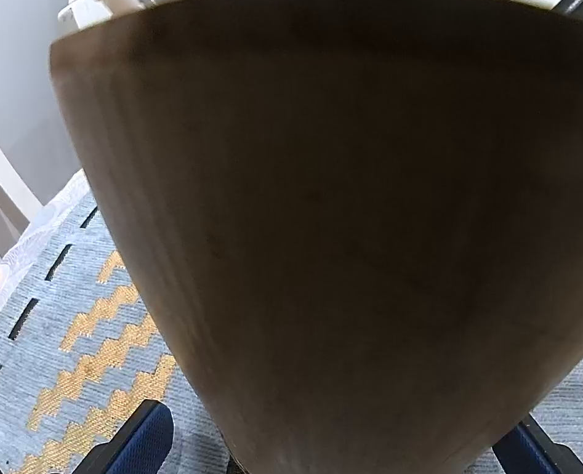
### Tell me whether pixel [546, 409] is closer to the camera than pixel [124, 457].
No.

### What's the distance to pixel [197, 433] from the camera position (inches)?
4.7 inches.

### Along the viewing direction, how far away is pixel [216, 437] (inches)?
4.7 inches.

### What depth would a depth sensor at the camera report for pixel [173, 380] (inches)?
5.4 inches.

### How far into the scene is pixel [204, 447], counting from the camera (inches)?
4.6 inches.

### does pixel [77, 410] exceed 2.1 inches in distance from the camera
Yes.

